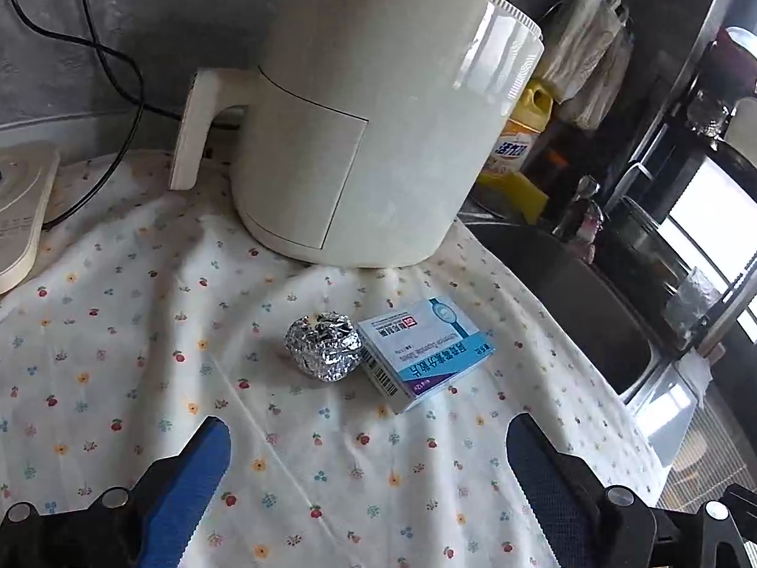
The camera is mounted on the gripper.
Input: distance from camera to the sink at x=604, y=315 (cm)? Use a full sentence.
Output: The camera sees the sink at x=604, y=315 at a depth of 58.3 cm.
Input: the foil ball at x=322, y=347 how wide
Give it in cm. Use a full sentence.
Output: Side to side, the width of the foil ball at x=322, y=347 is about 4.4 cm.
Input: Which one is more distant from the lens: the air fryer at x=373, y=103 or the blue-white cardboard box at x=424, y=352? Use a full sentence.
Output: Looking at the air fryer at x=373, y=103 and the blue-white cardboard box at x=424, y=352, the one further back is the blue-white cardboard box.
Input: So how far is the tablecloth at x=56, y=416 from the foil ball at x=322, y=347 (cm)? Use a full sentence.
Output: The actual distance between the tablecloth at x=56, y=416 and the foil ball at x=322, y=347 is close to 17.0 cm.
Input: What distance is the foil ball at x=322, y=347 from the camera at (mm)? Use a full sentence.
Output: The foil ball at x=322, y=347 sits 232 mm from the camera.
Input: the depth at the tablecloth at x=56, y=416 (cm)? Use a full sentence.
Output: The tablecloth at x=56, y=416 appears at a camera distance of 15.8 cm.
